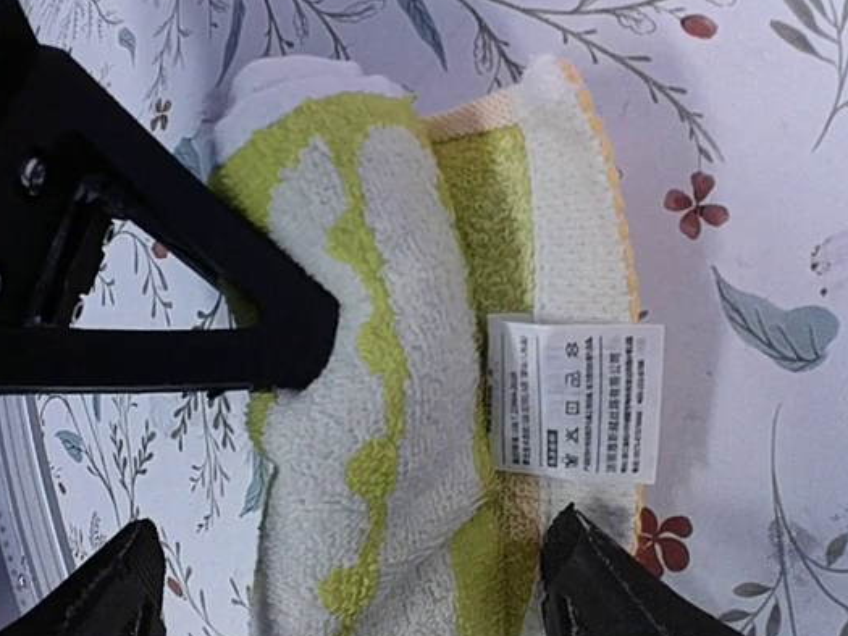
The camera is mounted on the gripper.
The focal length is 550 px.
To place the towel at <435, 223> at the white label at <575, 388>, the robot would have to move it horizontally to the right in the image.
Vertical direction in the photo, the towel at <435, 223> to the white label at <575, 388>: down.
